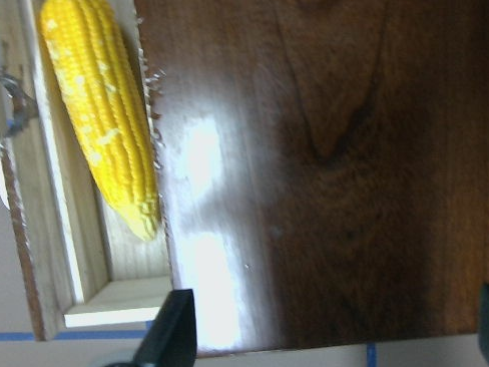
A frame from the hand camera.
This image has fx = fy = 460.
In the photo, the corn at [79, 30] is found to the left of the gripper.
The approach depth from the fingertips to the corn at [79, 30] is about 153 mm.
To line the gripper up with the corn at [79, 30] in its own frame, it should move 155 mm to the left and 105 mm up.
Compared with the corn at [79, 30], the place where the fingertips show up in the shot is lower.
